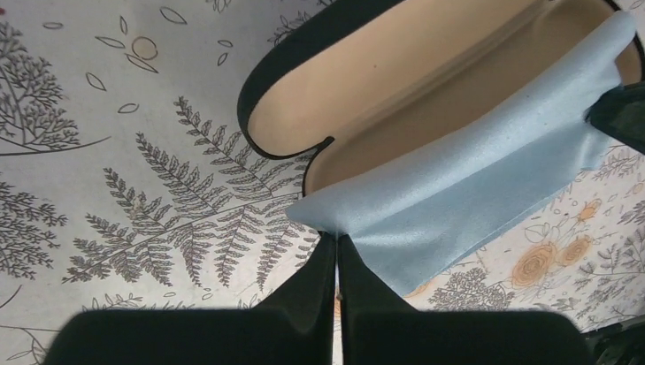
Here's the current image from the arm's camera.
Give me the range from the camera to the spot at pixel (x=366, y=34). Approximately 5.1 inches.
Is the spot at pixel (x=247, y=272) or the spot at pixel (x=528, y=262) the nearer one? The spot at pixel (x=247, y=272).
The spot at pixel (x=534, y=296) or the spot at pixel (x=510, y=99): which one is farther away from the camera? The spot at pixel (x=534, y=296).
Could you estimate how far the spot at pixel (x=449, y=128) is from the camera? Approximately 6.1 inches.
